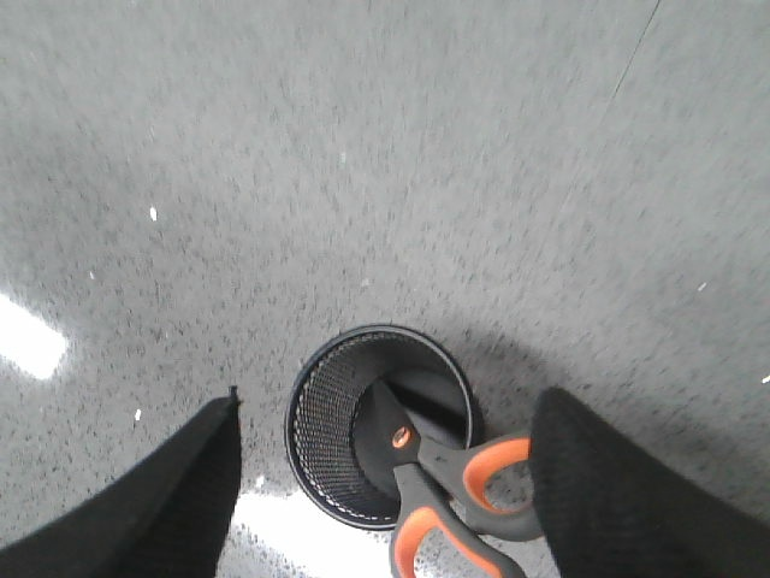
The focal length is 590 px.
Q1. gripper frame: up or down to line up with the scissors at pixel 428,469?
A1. Down.

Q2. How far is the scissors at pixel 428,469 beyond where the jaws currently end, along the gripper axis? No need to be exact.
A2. About 9 cm.

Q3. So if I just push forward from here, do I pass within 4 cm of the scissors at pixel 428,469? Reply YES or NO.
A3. NO.

